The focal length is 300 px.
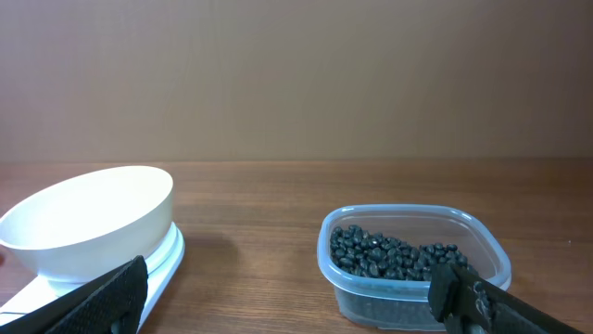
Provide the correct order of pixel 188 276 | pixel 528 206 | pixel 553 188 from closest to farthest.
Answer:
1. pixel 188 276
2. pixel 528 206
3. pixel 553 188

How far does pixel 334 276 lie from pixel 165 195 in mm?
194

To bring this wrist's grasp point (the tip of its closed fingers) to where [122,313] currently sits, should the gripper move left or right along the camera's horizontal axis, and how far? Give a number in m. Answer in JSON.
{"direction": "left", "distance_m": 0.046}

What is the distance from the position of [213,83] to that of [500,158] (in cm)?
58.2

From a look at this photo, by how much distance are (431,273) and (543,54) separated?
0.461 meters

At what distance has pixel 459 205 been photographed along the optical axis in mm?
449

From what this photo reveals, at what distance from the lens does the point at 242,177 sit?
1.898ft

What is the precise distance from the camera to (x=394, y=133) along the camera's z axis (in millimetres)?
589

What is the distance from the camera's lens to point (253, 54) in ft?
1.837

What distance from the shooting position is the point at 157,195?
36.6cm

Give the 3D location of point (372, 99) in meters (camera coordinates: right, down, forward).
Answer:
(0.148, -0.126, 0.567)

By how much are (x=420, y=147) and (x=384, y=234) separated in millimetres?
325

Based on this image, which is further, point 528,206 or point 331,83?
point 331,83

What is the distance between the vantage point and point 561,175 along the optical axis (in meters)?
0.508

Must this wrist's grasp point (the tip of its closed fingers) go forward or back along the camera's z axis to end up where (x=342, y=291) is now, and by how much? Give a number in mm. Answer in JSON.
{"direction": "forward", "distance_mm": 162}

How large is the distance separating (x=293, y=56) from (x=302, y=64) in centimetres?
2.3

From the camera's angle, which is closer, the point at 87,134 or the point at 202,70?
the point at 202,70

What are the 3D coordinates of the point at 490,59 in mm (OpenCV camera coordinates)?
(338, -183, 511)

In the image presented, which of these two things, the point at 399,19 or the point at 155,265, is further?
the point at 399,19

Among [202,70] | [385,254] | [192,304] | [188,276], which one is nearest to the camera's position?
[385,254]

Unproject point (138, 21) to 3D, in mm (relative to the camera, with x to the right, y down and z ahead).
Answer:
(-293, -272, 562)

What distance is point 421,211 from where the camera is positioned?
1.056 ft

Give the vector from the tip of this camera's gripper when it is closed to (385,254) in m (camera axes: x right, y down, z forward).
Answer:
(0.089, 0.050, 0.194)

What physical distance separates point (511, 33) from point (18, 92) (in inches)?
38.89

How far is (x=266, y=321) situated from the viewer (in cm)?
29.3

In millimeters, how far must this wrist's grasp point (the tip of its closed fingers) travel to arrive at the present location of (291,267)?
274

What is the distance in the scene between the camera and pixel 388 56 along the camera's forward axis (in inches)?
20.88
